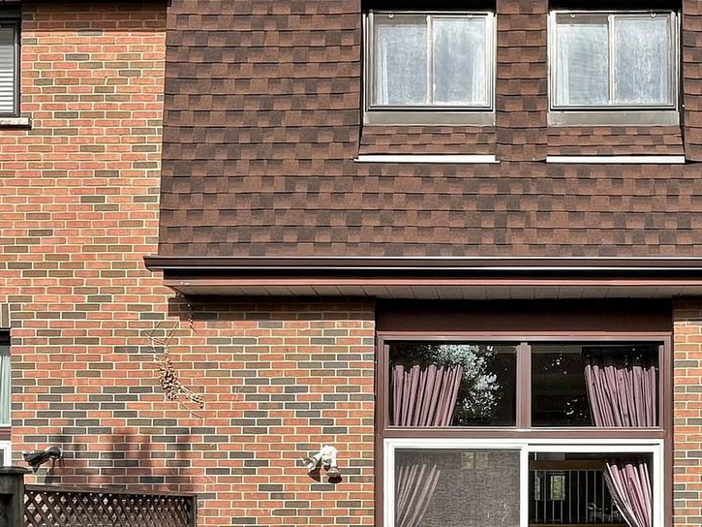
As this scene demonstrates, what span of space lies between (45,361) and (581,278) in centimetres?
407

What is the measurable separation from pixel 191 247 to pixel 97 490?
211 centimetres

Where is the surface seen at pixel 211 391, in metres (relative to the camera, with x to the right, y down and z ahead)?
(-1.03, 0.96, 8.97)

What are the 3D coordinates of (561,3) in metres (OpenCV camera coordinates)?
(1.65, -2.05, 9.00)

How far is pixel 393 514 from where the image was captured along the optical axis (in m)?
8.84

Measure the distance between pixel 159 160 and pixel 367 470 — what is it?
287 cm

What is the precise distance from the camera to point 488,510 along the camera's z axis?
873cm

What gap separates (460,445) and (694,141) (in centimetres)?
290

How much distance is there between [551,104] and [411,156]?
3.87 feet

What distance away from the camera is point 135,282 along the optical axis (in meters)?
9.14

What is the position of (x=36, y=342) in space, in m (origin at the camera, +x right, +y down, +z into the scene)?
(-2.34, 0.59, 9.19)

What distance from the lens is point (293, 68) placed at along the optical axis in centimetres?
916

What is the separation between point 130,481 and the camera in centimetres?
902

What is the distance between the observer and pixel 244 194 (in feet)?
29.4

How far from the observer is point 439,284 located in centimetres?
844

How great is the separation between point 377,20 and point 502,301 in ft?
8.03

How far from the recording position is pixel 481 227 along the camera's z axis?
8.66m

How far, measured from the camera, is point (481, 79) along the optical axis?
9085mm
